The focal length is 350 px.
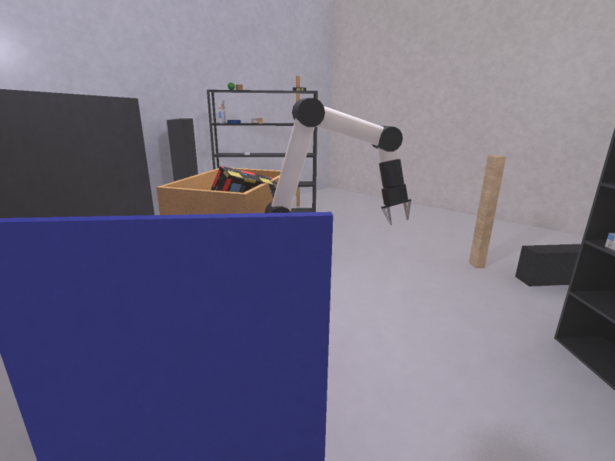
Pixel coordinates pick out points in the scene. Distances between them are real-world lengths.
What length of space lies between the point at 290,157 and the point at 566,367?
5.375 feet

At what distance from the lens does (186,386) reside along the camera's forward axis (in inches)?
23.96

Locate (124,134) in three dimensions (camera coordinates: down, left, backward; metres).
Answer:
(-0.429, 0.811, -1.551)

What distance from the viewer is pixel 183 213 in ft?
3.518

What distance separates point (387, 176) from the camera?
108.0 centimetres

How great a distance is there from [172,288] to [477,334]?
177.6cm

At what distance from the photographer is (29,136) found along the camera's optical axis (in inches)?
37.06

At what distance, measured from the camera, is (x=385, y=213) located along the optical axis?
3.584 ft

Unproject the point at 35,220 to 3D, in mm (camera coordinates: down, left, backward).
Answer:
(-15, 387, -497)

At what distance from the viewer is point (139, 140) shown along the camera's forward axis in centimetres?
172.0

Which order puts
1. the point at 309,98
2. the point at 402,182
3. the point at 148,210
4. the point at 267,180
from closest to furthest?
the point at 309,98, the point at 402,182, the point at 267,180, the point at 148,210

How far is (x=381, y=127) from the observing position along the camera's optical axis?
1057 millimetres

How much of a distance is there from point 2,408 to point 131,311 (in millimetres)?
1361

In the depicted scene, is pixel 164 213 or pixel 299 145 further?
pixel 164 213

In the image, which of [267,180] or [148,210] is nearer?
[267,180]

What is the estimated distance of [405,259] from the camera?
2766 mm

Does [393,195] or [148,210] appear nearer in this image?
[393,195]

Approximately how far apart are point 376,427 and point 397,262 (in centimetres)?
155.0

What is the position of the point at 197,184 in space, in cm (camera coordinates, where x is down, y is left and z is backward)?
(-16.8, 39.5, -125.8)

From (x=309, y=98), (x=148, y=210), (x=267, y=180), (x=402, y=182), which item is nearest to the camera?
(x=309, y=98)

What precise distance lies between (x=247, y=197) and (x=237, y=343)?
505 mm

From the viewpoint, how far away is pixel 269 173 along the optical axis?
1367 mm

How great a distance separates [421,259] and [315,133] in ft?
4.310
